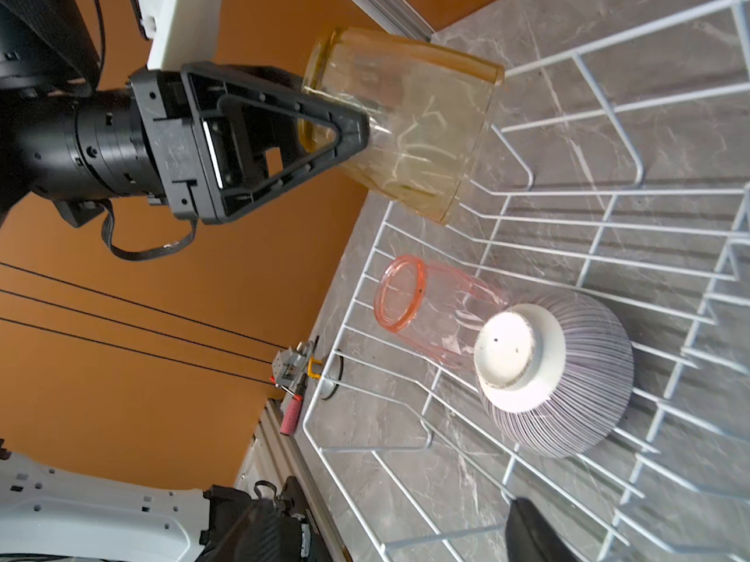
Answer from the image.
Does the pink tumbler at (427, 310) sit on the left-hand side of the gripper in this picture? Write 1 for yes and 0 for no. 0
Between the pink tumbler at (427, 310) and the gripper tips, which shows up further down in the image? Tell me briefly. In the image, the gripper tips appear further down.
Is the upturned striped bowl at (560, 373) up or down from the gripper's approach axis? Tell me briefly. Move the gripper down.
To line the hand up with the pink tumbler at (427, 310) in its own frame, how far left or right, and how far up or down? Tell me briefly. You'd move 2.6 cm to the right and 6.2 cm down.
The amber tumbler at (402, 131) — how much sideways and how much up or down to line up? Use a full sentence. To center the amber tumbler at (402, 131) on the tool axis, the gripper moves 0.5 cm to the right and 6.7 cm up.
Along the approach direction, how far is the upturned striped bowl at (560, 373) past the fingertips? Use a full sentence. The remaining forward travel before the fingers are even with the upturned striped bowl at (560, 373) is 12.9 cm.
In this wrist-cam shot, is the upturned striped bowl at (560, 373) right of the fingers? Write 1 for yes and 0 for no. 1
